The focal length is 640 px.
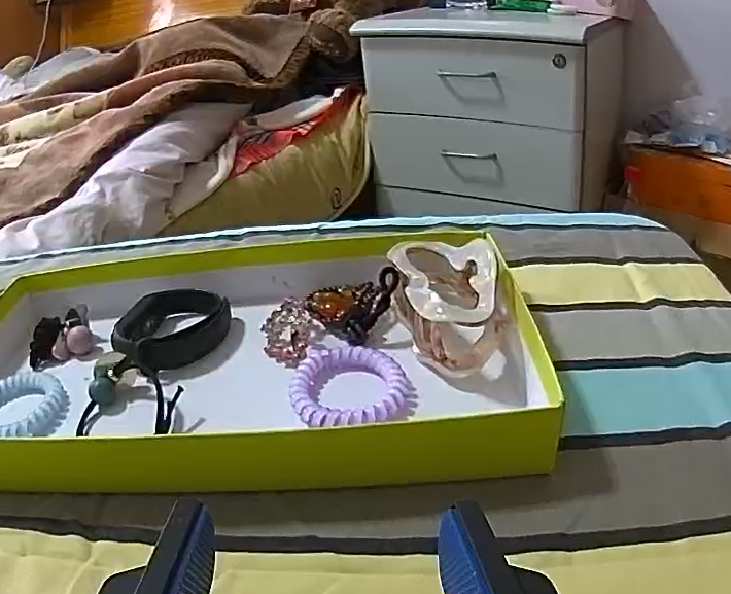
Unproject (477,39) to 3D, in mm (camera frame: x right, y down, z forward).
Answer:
(180, -411, 941)

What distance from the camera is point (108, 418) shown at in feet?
0.88

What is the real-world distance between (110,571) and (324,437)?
0.09m

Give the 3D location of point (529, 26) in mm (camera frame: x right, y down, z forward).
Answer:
(265, -435, 926)

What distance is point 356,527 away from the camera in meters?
0.21

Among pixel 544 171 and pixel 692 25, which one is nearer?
pixel 544 171

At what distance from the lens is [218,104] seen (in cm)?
100.0

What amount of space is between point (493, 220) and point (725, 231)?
862 millimetres

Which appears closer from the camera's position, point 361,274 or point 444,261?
point 444,261

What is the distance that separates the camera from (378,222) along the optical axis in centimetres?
43.4

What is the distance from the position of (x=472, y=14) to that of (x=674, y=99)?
49.9cm

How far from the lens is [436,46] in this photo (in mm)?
981

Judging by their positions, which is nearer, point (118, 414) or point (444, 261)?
point (118, 414)

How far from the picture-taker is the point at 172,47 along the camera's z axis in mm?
1158

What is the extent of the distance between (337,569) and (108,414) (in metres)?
0.14

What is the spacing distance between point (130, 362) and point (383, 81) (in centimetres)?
88.2

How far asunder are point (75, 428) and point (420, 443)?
0.16 metres

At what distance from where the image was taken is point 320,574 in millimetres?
195

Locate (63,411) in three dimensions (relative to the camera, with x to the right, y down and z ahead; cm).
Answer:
(-14.1, 5.2, 27.0)

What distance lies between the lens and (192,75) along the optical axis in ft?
3.40

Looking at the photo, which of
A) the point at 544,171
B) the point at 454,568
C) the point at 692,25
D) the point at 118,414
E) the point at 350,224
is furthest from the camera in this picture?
the point at 692,25

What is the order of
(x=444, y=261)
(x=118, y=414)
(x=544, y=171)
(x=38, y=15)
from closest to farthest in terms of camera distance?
(x=118, y=414)
(x=444, y=261)
(x=544, y=171)
(x=38, y=15)

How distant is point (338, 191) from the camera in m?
1.11
